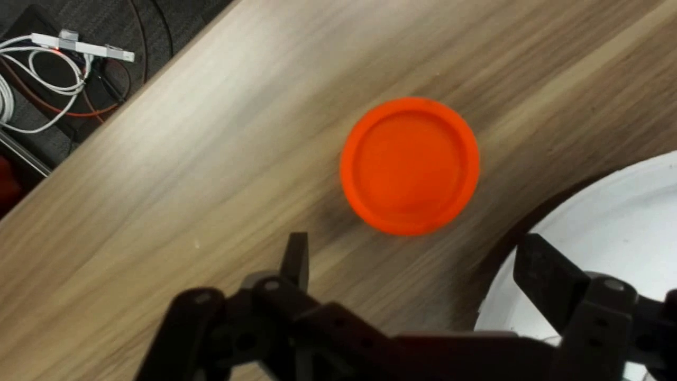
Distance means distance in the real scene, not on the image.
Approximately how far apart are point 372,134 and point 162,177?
4.64 inches

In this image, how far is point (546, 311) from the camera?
13.6 cm

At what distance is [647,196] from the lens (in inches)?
7.45

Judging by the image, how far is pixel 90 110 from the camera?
127.3 centimetres

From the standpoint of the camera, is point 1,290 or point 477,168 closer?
point 477,168

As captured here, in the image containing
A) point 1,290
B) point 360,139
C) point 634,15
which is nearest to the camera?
point 360,139

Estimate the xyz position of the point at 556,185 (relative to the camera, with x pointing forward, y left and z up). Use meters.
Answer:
(0.201, -0.112, 0.004)

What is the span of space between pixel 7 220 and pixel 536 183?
0.907ft

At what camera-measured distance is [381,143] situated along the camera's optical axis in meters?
0.142

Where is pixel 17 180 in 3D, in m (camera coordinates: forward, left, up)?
(1.232, 1.025, 0.040)

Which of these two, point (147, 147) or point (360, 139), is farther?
point (147, 147)

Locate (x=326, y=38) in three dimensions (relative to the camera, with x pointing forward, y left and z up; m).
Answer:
(0.181, 0.007, 0.072)

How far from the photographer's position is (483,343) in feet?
0.307

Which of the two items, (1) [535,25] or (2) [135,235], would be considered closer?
(1) [535,25]

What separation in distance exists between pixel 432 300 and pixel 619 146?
124 millimetres

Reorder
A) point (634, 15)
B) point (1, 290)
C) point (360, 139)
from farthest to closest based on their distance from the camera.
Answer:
point (1, 290) > point (634, 15) > point (360, 139)

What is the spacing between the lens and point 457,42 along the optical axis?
181mm

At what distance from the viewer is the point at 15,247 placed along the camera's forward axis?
0.207 metres

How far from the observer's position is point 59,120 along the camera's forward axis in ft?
4.208

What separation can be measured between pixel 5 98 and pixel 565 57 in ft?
5.318

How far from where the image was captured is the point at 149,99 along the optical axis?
18.8 centimetres

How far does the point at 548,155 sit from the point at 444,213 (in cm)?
8.7

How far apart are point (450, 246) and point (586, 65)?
0.360ft
